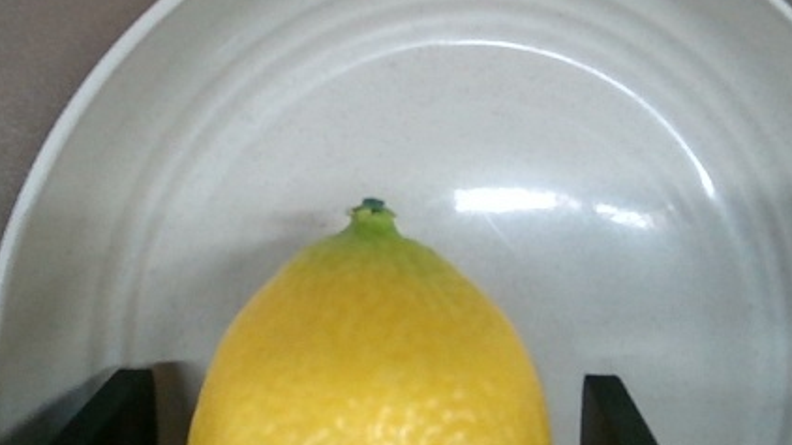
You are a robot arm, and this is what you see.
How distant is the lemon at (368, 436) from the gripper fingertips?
Estimated at 66mm.

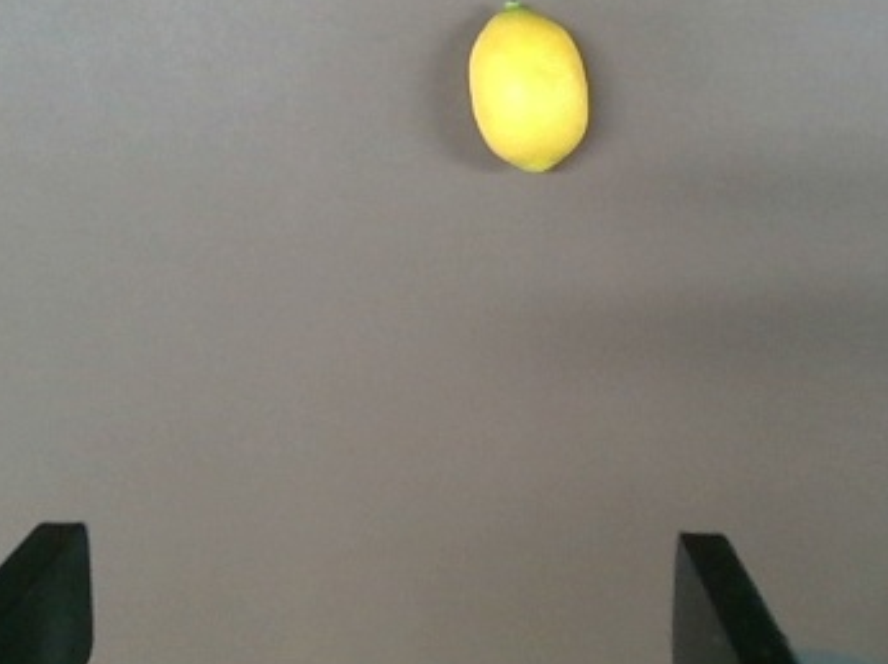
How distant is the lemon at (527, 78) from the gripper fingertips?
Estimated at 377mm.

